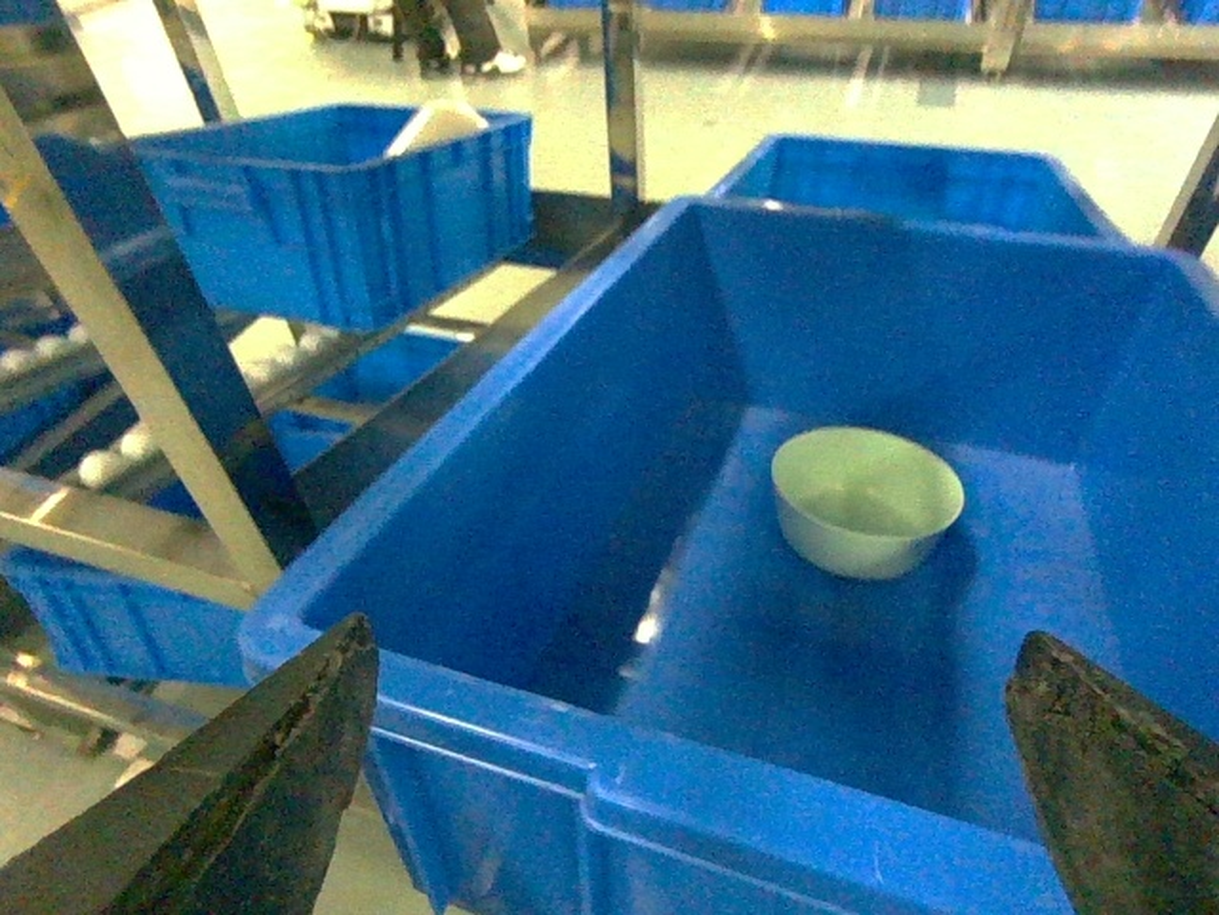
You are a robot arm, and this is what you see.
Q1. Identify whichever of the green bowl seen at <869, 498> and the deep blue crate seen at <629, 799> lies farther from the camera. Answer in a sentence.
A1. For the green bowl seen at <869, 498> versus the deep blue crate seen at <629, 799>, the deeper object is the green bowl.

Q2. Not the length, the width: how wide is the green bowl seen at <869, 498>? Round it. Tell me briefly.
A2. The green bowl seen at <869, 498> measures 0.12 meters across.

